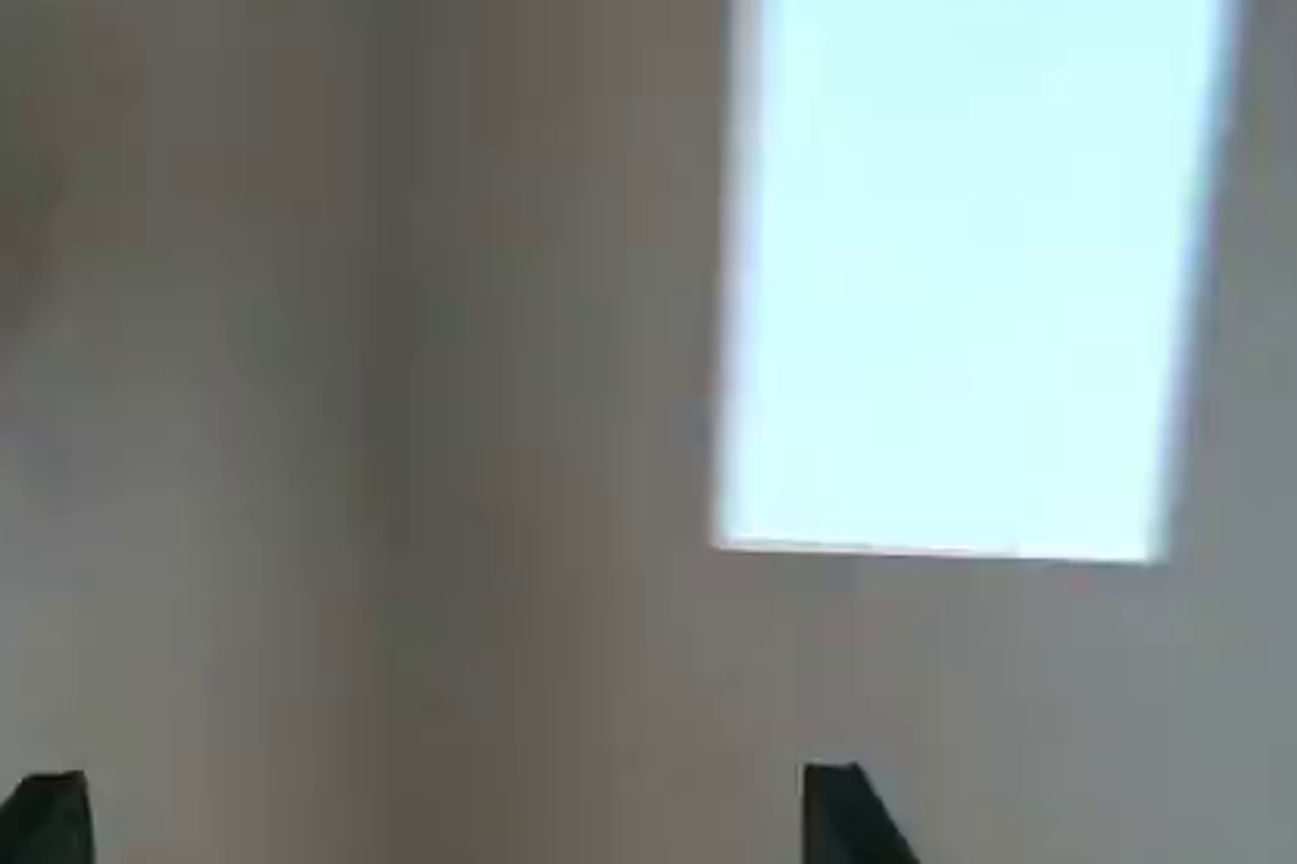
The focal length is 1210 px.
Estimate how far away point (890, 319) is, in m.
0.588
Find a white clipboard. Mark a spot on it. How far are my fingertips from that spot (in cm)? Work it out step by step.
Where the fingertips would meet: pixel (458, 774), depth ≈ 15.6 cm
White clipboard: pixel (980, 113), depth ≈ 56.6 cm
Forward = object depth - fingertip depth = 56.6 - 15.6 = 41.0 cm
Right of the fingertips ≈ 22.3 cm
Down from the fingertips ≈ -16.6 cm
Total distance = √(forward² + right² + down²) = √(41.0² + 22.3² + (-16.6)²) = 49.5 cm
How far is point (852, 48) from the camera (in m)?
0.565
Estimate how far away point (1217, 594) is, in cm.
59.9
